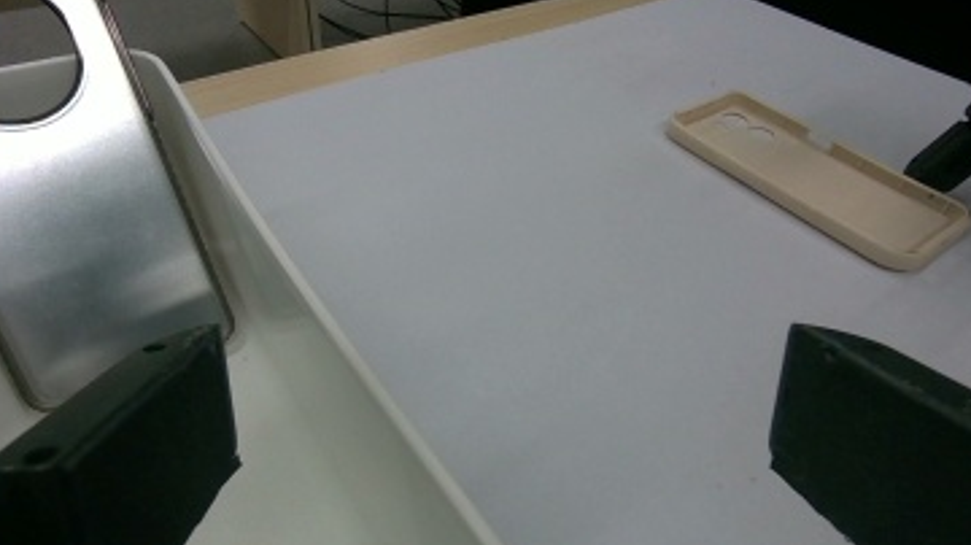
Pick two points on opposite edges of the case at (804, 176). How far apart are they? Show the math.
True span ≈ 17.3 cm
Endpoints: (678, 113), (946, 247)
Span in pixels = √((946 - 678)² + (247 - 113)²) = 300 px
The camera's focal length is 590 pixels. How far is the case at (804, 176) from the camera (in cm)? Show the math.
Distance from the camera = focal length · true span / span in pixels = 590 · 17.3 / 300 = 34.0 cm
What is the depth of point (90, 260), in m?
0.22
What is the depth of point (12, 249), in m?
0.21
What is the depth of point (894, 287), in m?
0.30
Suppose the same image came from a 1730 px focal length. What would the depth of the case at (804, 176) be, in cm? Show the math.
Distance from the camera = focal length · true span / span in pixels = 1730 · 17.3 / 300 = 99.8 cm
